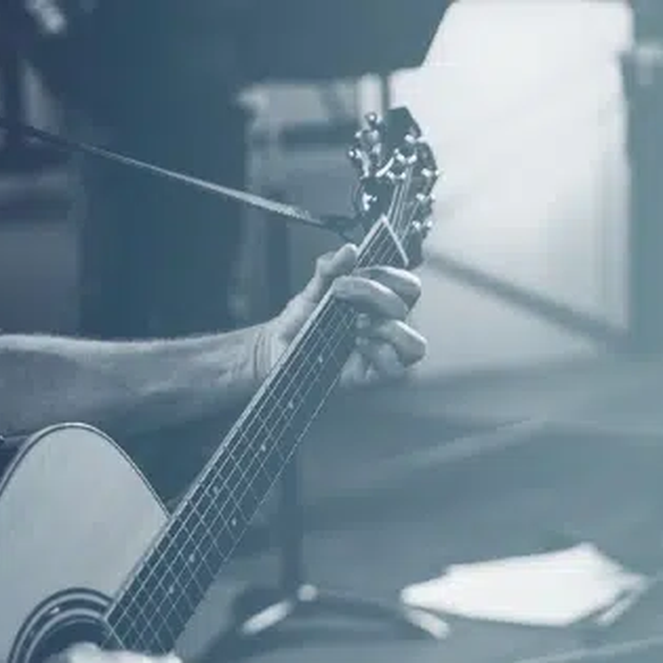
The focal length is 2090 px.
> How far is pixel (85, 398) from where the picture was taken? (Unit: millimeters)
1822 mm.
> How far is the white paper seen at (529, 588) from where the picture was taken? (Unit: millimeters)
2500 mm.
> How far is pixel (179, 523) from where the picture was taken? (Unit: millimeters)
1656 mm.
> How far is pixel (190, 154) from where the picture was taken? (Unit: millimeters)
2121 mm.
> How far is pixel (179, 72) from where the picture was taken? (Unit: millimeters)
2284 mm.
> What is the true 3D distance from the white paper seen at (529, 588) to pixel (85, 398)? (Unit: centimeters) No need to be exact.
88 cm.
